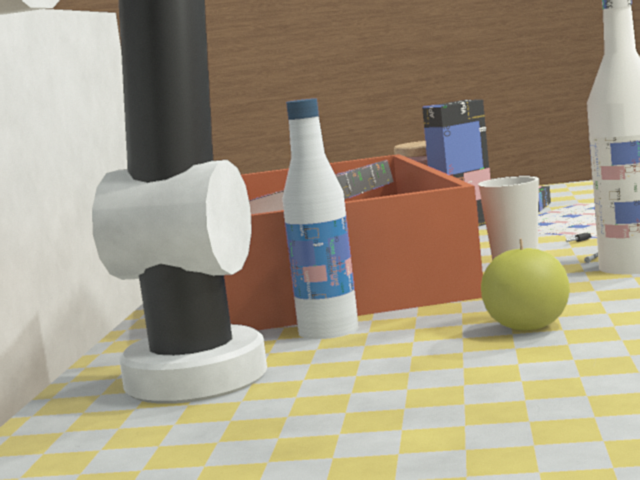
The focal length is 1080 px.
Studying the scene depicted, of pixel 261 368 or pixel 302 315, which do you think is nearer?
pixel 261 368

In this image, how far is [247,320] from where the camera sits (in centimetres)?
111.4

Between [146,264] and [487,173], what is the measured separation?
75.9cm

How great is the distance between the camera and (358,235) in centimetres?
111.4

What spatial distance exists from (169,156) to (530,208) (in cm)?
44.2

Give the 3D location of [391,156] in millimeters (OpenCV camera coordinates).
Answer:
(99, -116, 1502)

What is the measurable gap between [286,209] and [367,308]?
153 millimetres

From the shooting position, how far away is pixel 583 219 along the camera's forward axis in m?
1.52

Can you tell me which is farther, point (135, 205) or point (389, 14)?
point (389, 14)

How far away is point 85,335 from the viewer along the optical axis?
5.368ft

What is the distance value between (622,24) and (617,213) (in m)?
0.20

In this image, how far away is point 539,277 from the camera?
96.6cm

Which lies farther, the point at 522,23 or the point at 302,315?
the point at 522,23

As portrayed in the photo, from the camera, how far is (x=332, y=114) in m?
3.95

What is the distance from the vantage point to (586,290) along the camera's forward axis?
112.2cm

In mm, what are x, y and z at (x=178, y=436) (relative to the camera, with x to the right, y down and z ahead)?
(-108, 150, 827)

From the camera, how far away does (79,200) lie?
5.457 feet
